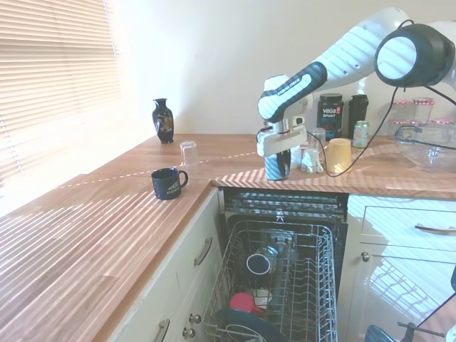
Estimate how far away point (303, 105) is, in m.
0.852
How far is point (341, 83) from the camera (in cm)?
68.3
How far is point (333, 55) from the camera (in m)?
0.657
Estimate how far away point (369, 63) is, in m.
0.612
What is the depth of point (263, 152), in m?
0.967
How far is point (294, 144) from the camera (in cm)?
102.1
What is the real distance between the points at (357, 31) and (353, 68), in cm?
7.4
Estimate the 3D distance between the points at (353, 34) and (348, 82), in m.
0.111
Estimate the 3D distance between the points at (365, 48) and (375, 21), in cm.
5.1
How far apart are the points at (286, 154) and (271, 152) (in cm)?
7.4
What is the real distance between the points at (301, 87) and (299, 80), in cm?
1.8
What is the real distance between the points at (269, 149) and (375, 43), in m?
0.468
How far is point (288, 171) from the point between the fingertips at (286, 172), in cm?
1.4
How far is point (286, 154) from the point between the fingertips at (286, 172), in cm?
7.2
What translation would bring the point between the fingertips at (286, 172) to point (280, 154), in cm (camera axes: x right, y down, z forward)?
-3.0, -6.6, -4.5
